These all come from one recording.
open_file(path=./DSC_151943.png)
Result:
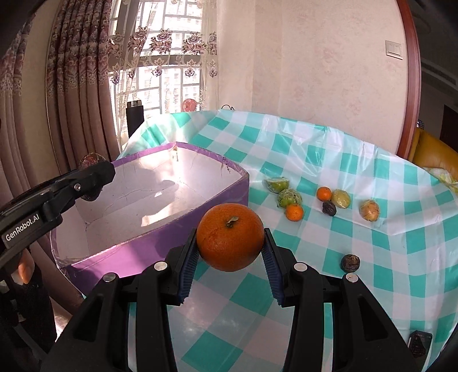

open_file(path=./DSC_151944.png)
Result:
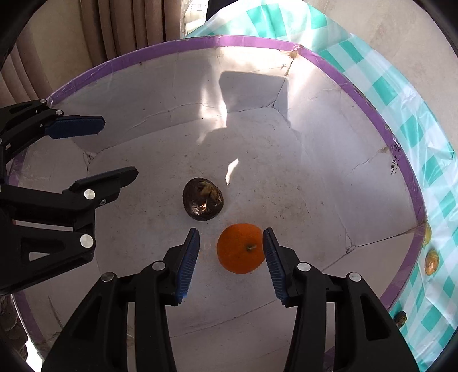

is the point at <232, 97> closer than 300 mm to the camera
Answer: yes
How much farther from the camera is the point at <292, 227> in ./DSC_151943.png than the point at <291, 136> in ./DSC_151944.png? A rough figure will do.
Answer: 102 mm
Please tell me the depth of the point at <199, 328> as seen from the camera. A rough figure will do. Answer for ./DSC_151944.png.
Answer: 134 mm
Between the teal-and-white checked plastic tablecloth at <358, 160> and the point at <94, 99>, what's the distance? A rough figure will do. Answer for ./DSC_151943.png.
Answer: 1062 mm
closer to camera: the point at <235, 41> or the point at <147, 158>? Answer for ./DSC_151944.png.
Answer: the point at <235, 41>
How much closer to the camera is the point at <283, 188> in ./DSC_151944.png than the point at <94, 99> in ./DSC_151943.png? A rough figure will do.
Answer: 347 mm
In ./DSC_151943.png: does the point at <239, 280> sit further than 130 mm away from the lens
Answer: yes
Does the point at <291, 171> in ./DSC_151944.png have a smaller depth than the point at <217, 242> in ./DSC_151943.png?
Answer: no
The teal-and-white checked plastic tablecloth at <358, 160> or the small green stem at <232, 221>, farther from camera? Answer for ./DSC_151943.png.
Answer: the teal-and-white checked plastic tablecloth
